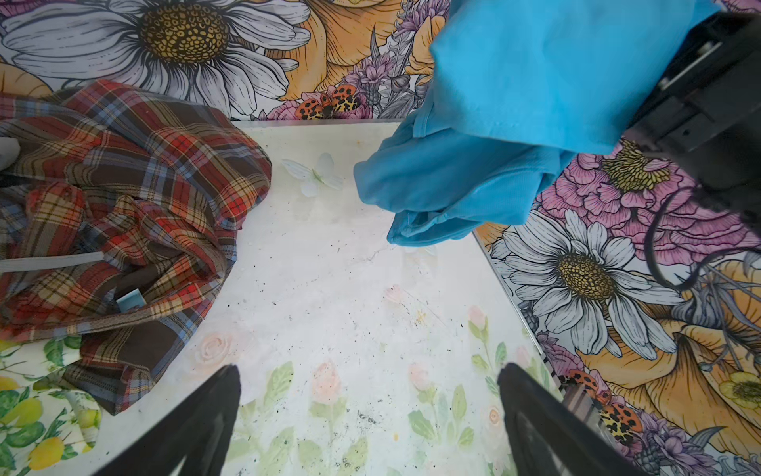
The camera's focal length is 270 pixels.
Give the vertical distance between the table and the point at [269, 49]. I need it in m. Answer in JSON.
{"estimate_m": 0.122}
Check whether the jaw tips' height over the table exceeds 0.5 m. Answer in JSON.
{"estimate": false}
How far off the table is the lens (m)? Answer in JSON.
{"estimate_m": 0.407}
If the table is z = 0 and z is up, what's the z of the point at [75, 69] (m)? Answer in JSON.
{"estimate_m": 0.064}
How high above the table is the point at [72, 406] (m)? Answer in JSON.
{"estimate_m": 0.017}
